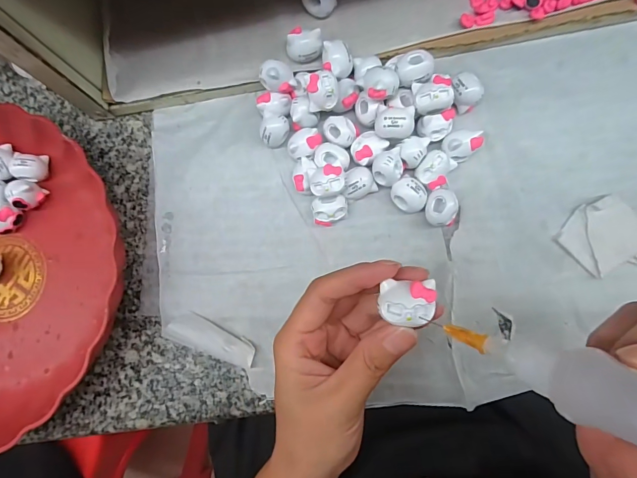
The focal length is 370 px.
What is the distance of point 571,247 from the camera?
25.3cm

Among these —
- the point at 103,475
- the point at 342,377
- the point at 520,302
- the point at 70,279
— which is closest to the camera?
the point at 342,377

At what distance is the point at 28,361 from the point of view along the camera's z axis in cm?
27.5

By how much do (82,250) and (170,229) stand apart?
0.075 metres

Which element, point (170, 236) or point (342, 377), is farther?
point (170, 236)

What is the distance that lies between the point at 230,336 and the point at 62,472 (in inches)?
18.28

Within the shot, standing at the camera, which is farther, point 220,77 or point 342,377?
point 220,77

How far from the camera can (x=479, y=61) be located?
27.9 centimetres

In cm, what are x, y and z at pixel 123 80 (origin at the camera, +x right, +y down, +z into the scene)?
(-14.5, -11.8, 26.5)

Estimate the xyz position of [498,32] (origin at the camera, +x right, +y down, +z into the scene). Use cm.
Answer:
(12.6, -14.5, 26.4)

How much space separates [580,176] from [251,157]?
234 millimetres

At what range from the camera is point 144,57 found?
0.275 metres

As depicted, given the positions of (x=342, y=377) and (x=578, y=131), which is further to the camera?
(x=578, y=131)

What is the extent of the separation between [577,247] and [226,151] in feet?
0.839

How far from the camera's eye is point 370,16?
0.905 ft

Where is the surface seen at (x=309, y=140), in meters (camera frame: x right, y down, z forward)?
(-0.007, -0.070, 0.261)

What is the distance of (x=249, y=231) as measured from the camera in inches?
10.79

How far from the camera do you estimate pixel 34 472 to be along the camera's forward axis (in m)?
0.494

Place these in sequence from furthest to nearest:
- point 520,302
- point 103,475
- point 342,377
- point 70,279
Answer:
1. point 103,475
2. point 70,279
3. point 520,302
4. point 342,377

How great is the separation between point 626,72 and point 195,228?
330 mm

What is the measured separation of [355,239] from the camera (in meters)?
0.267

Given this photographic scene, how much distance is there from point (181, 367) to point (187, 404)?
0.086 feet

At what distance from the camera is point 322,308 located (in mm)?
179
